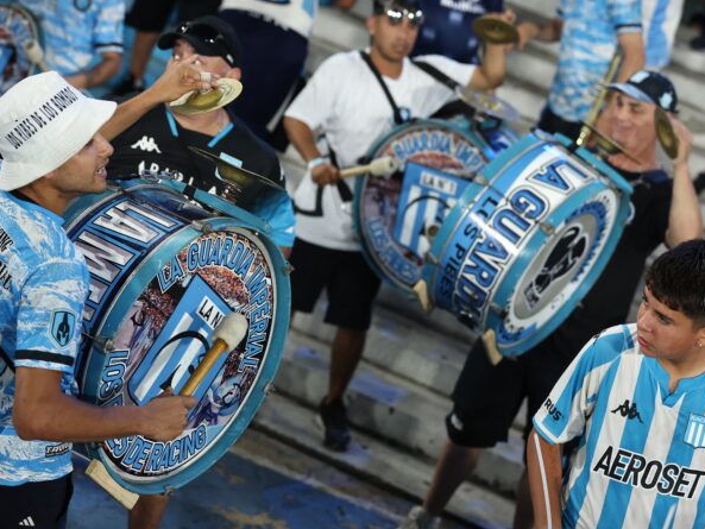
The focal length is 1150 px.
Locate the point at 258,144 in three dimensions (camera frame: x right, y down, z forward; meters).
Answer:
(-0.37, -0.48, 4.58)

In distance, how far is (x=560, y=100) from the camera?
6.62 metres

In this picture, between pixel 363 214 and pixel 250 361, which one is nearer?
pixel 250 361

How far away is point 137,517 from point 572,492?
1.68m

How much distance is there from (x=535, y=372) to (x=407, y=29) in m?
2.00

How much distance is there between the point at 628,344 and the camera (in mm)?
3486

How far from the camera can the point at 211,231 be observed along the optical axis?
132 inches

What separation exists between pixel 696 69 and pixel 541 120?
6.34 ft

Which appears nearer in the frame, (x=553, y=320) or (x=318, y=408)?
(x=553, y=320)

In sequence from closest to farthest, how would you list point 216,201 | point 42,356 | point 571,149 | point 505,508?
point 42,356 < point 216,201 < point 571,149 < point 505,508

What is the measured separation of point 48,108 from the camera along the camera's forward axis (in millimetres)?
3012

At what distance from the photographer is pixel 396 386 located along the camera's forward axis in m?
6.53

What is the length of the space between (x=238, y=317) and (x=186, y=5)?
4.39 meters

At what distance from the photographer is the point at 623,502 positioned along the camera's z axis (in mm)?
3455

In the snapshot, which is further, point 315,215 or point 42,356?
point 315,215

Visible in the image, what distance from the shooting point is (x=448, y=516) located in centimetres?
573

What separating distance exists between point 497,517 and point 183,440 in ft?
8.27

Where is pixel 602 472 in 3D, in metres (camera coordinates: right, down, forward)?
(0.75, 0.63, 3.47)

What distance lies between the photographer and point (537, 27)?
6.98 meters

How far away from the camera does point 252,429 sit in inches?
243

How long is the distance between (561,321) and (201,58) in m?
1.88

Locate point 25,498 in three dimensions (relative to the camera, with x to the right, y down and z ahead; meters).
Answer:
(-0.91, 0.65, 3.22)

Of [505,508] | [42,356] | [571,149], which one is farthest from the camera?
[505,508]
